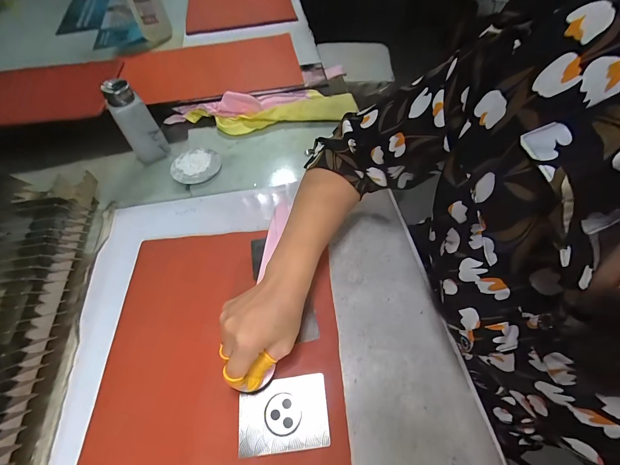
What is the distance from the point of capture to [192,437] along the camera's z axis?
1.009 feet

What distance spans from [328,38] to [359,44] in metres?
0.14

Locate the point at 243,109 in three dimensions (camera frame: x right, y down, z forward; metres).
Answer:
(-0.130, -0.243, 0.587)

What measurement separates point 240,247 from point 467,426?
0.33 metres

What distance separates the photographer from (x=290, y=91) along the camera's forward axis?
0.60 m

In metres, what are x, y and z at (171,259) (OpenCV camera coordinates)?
(-0.188, 0.036, 0.406)

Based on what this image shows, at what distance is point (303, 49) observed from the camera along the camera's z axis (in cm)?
76.2

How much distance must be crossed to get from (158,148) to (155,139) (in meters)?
0.02

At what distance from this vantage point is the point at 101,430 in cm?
30.7

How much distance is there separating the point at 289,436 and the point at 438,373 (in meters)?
0.17

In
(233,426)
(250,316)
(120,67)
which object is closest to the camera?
(250,316)

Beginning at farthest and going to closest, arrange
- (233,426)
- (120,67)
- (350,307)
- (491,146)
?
(120,67) > (350,307) > (233,426) > (491,146)

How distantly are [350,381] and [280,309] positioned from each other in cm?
12.3

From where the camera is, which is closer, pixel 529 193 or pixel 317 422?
pixel 529 193

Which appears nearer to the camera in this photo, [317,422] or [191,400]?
[317,422]

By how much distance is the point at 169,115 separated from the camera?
2.038 feet

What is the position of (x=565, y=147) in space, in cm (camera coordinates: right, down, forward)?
(14.8, -5.0, 17.4)

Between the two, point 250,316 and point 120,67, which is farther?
point 120,67

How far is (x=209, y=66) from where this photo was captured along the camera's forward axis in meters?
0.74

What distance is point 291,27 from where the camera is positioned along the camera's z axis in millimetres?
747

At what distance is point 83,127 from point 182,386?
540mm

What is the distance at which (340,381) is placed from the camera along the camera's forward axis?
1.035 ft

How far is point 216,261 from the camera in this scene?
15.87 inches
